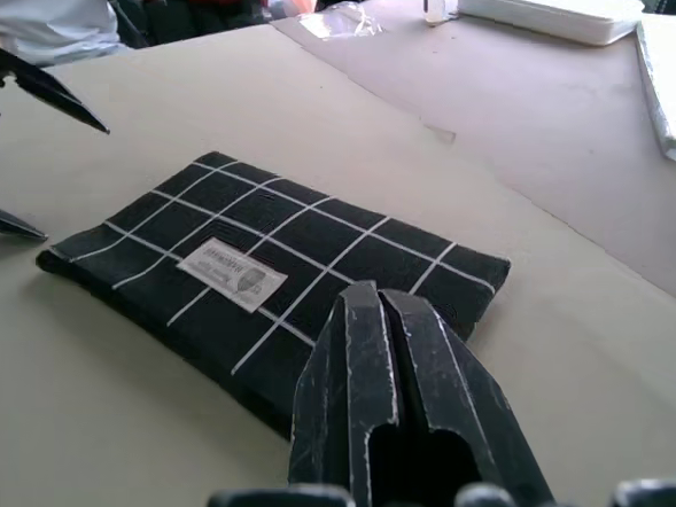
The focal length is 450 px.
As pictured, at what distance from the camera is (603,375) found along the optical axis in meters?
0.186

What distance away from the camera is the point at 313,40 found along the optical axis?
0.549 m

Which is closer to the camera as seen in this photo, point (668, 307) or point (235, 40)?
point (668, 307)

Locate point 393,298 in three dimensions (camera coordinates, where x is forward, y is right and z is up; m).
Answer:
(0.080, 0.010, -0.008)

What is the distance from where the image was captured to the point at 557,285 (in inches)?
8.81

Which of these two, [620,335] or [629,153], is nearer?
[620,335]

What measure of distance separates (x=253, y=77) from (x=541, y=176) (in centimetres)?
31.1

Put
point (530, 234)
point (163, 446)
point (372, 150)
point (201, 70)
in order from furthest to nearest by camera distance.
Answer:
point (201, 70) → point (372, 150) → point (530, 234) → point (163, 446)

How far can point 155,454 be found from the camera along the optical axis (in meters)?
0.177

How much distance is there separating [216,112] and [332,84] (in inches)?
4.66

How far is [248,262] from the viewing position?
23.2cm

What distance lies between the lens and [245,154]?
344 mm

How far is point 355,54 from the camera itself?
504 mm

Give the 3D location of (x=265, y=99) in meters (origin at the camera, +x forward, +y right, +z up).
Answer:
(0.425, -0.068, 0.146)

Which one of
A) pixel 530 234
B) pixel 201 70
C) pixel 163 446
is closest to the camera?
pixel 163 446

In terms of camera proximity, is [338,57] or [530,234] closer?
[530,234]

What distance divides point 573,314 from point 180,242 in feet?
0.669

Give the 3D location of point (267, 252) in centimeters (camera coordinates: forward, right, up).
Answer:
(23.6, -3.6, 0.0)

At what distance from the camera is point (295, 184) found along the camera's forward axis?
28.6 centimetres

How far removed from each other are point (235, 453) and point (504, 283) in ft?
0.482

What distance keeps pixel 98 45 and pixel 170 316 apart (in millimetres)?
975

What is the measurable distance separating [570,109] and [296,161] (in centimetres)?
23.3

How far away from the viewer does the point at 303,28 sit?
23.15 inches
